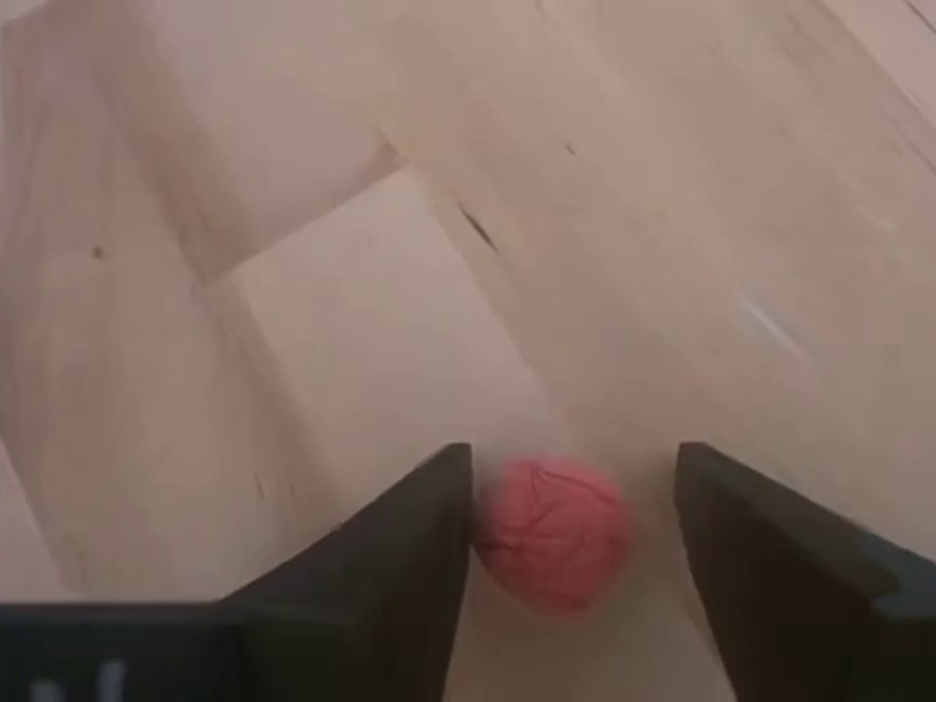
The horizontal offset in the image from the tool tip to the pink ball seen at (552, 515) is 0.6 cm left.
